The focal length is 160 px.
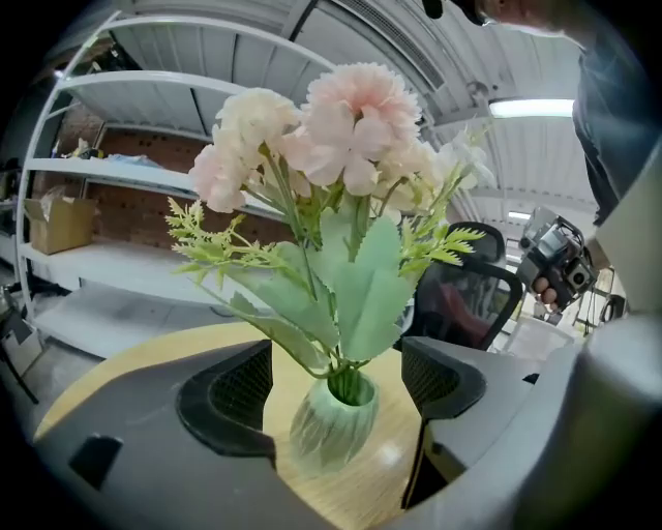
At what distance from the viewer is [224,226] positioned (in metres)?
1.01
